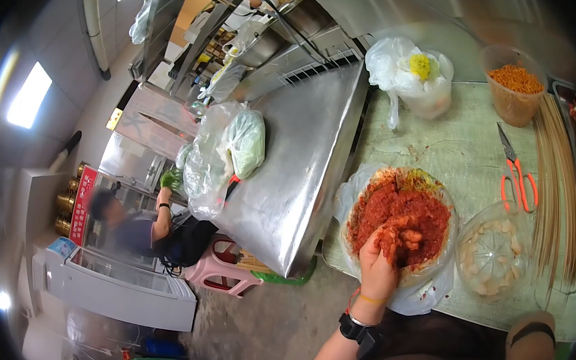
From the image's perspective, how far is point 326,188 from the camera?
0.438 meters

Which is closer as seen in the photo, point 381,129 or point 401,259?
point 401,259

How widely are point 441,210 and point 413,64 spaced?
11.50 inches

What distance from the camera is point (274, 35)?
59.3 centimetres

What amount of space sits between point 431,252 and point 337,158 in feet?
0.917

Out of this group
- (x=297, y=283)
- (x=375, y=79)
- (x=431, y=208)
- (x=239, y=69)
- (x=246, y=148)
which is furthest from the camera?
(x=297, y=283)

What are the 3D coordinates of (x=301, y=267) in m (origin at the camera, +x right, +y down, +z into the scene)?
(0.028, 0.180, 0.401)

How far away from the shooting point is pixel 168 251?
103.9 centimetres

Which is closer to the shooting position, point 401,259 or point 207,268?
point 401,259

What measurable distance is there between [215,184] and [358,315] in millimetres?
626

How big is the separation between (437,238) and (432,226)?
2.4 cm

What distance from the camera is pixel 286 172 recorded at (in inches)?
20.40

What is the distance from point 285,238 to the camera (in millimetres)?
418

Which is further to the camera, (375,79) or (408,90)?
(375,79)

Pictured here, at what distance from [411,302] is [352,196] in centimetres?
25.7

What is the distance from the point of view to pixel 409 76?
0.328 m

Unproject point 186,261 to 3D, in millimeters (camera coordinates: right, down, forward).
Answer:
(-615, 470, 1061)

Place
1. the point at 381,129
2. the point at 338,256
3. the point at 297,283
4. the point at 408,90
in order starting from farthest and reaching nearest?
the point at 297,283 > the point at 381,129 > the point at 338,256 > the point at 408,90

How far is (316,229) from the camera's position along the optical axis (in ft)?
1.403

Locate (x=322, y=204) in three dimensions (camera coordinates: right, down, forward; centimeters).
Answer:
(7.3, 5.2, 43.6)

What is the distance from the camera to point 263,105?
2.694 ft

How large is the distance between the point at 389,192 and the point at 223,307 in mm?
1832

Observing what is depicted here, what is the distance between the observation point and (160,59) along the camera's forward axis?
1224 mm
